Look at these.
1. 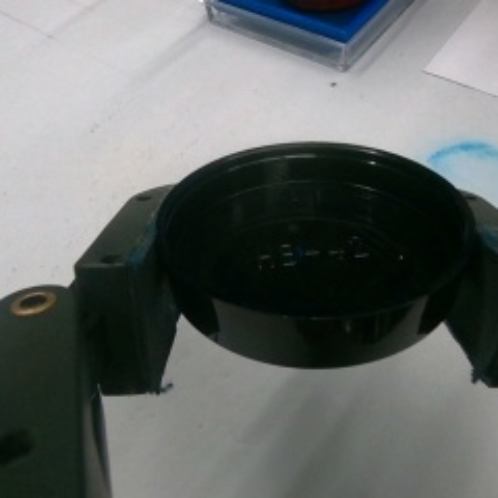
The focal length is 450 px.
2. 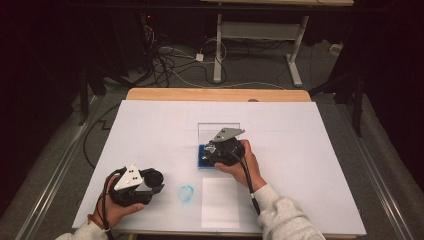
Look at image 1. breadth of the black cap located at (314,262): 58 mm
